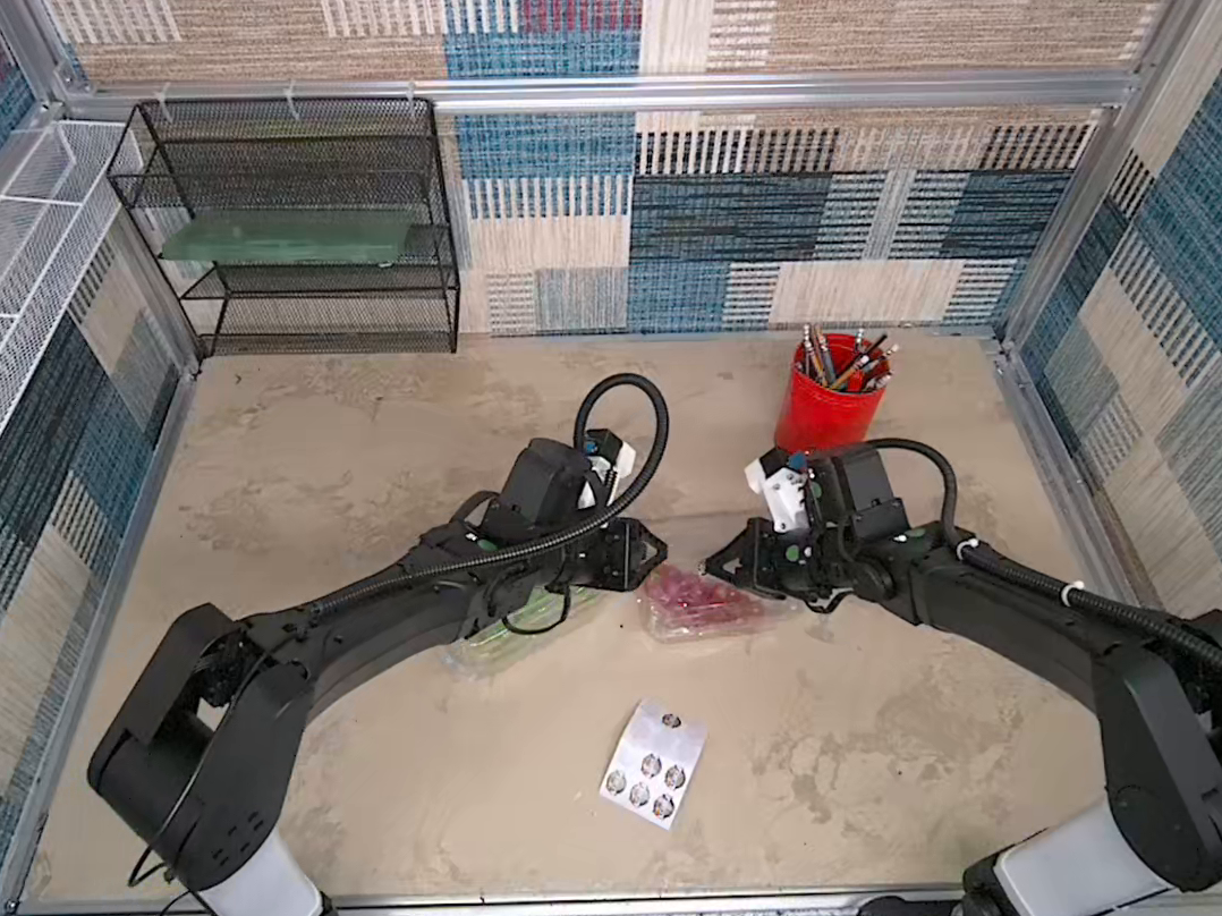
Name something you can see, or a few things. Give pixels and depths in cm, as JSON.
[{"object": "green mat on shelf", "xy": [220, 237], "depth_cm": 99.3}, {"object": "black wire mesh shelf", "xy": [316, 229], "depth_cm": 100.3}, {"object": "pencils in red cup", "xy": [868, 369], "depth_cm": 98.5}]
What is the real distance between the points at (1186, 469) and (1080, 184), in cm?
36.8
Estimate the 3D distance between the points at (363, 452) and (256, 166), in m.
0.381
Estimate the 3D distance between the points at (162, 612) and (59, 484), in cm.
18.2
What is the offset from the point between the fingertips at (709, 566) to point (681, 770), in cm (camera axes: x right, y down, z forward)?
-3.7, 18.7, -6.9
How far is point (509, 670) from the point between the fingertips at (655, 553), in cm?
21.0
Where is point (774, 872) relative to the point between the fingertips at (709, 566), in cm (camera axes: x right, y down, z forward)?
4.4, 26.7, -10.5
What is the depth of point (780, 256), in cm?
117.7
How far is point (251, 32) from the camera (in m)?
0.913
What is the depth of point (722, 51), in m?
0.949
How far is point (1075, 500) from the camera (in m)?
1.106
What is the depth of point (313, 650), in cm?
50.0
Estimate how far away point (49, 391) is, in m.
0.943
